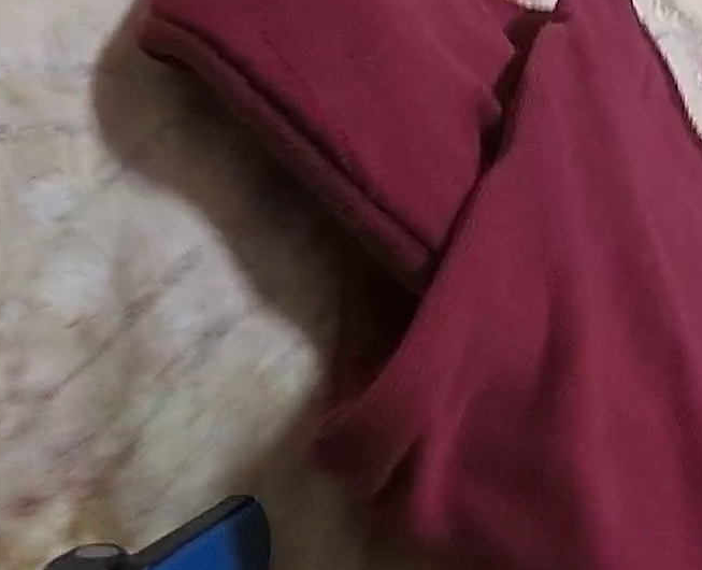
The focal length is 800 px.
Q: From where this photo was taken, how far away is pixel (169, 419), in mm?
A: 148
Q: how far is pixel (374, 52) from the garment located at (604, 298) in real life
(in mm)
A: 78
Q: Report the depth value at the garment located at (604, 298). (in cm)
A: 17.8
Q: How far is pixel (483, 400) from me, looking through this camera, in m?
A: 0.156
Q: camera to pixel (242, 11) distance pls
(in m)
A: 0.161
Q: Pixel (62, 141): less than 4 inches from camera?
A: no
